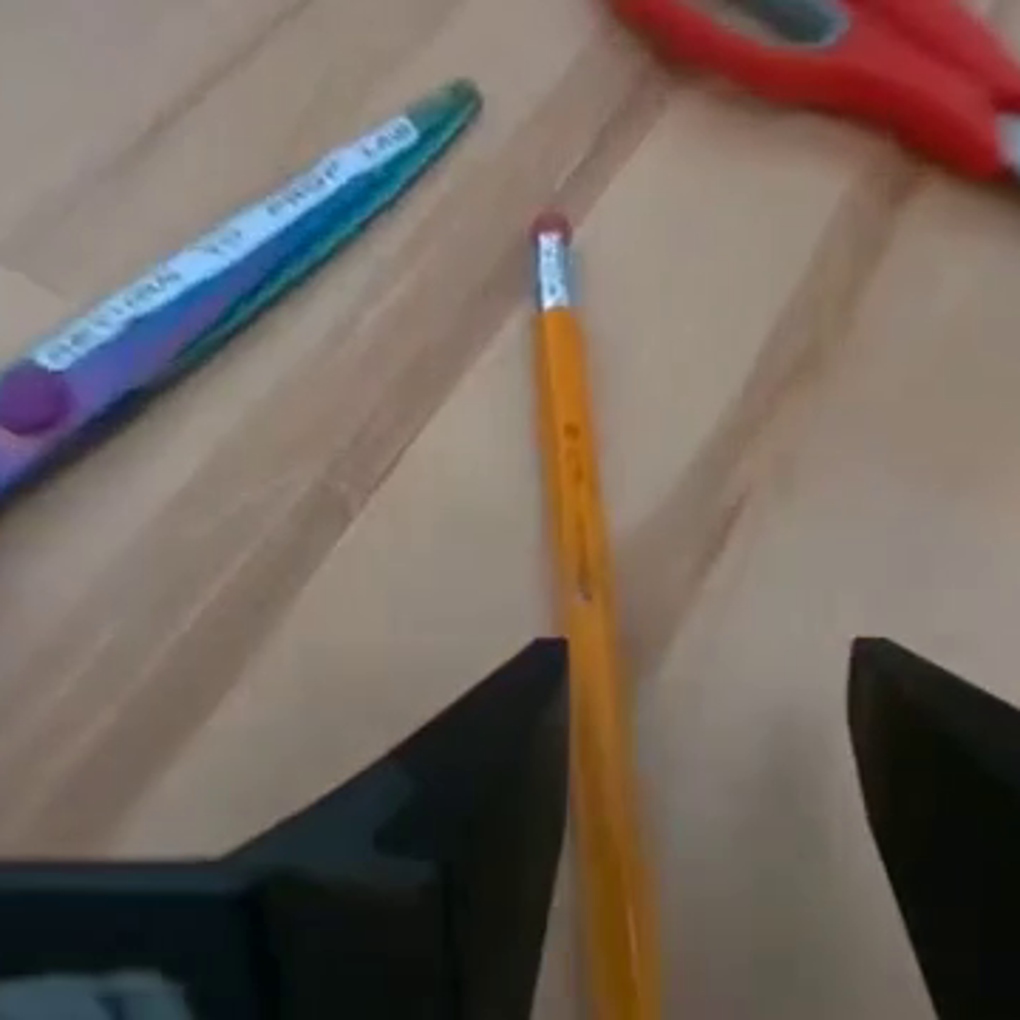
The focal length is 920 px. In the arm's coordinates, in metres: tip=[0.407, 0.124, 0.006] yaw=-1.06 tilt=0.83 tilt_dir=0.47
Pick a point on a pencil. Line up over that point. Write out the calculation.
Pencil: pixel (604, 811)
Spot straight below the gripper: (691, 701)
Error right in the image ≈ -0.011 m
Error up in the image ≈ -0.014 m
Image right, in the arm's axes = (cos(yaw), sin(yaw)) = (cos(-1.06), sin(-1.06)) = (0.489, -0.872)
Image up, in the arm's axes = (-sin(yaw), cos(yaw)) = (0.872, 0.489)
Move = error right * image right + error up * image up = -0.011 * (0.489, -0.872) + (-0.014) * (0.872, 0.489) = (-0.018, 0.003) m
New position = tip + move = (0.407, 0.124) + (-0.018, 0.003) = (0.389, 0.127) m
Distance to move = sqrt((-0.018)^2 + 0.003^2) = 0.018 m
Lined up to begin with (within 0.02 m)? 0.018 < 0.02, so yes
